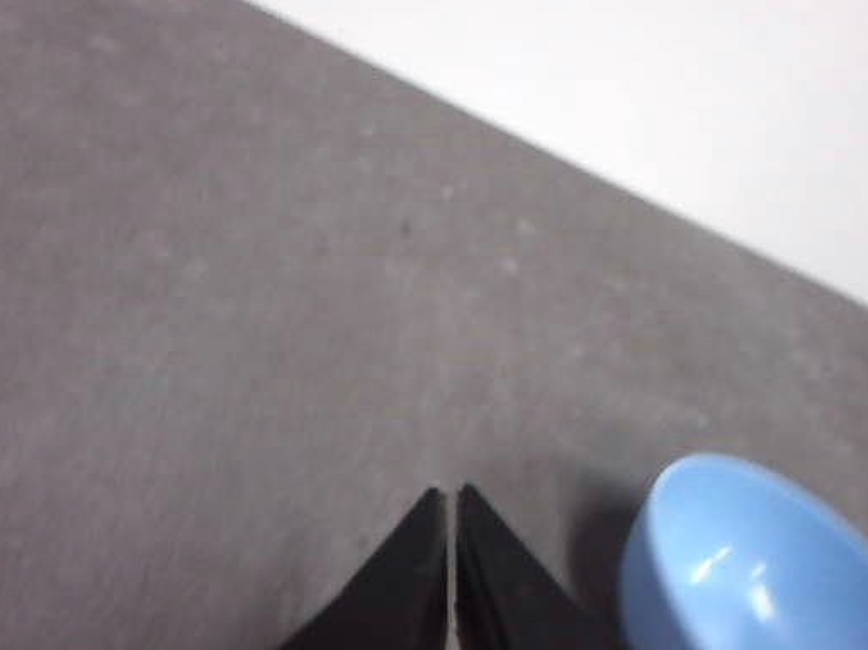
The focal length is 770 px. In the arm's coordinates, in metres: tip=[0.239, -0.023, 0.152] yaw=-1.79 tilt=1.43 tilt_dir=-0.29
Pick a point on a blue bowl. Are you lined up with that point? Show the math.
Blue bowl: at (789, 598)
Spot straight below the gripper: below the image
Gap right in the image ≈ 0.205 m
Gap up in the image ≈ 0.138 m
Image right, in the arm's axes = (cos(yaw), sin(yaw)) = (cos(-1.79), sin(-1.79)) = (-0.217, -0.976)
Image up, in the arm's axes = (-sin(yaw), cos(yaw)) = (0.976, -0.217)
Move = gap right × image right + gap up × image up = 0.205 × (-0.217, -0.976) + 0.138 × (0.976, -0.217) = (0.090, -0.230) m
Target = tip + move = (0.239, -0.023) + (0.090, -0.230) = (0.329, -0.253) m
Distance to move = √(0.090² + (-0.230)²) = 0.247 m
Lined up (within 0.02 m)? 0.247 ≥ 0.02, so no
